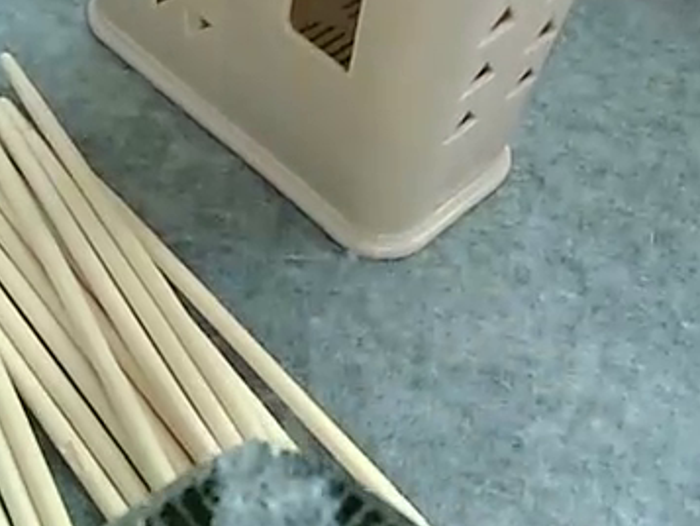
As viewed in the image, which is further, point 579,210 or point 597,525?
point 579,210

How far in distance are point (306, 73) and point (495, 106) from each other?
5.1 cm

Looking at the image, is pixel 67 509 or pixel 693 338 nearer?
pixel 67 509

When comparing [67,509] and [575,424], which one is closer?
[67,509]

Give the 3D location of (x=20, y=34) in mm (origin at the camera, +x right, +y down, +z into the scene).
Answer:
(-107, -74, 290)

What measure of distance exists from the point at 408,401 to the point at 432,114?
0.242ft

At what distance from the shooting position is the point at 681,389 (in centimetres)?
24.6

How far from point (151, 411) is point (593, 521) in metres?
0.113

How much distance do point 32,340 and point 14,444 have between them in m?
0.029

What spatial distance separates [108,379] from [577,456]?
0.121m

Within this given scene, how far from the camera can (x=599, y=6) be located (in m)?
0.348

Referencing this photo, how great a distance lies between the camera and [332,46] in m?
0.223

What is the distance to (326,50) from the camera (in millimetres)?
222

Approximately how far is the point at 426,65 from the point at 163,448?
0.356ft

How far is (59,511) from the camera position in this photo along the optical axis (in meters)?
0.196

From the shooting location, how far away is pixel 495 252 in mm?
266

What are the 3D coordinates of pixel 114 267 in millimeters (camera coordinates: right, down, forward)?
(-63, 1, 234)

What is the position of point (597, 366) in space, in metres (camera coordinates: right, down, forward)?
(0.069, 0.029, 0.247)

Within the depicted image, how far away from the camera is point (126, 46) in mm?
286

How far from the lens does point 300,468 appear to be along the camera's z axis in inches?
4.53

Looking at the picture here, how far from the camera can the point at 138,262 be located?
237mm

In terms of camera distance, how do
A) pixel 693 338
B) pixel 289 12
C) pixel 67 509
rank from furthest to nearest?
pixel 693 338
pixel 289 12
pixel 67 509

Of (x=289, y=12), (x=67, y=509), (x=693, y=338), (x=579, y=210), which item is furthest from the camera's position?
(x=579, y=210)
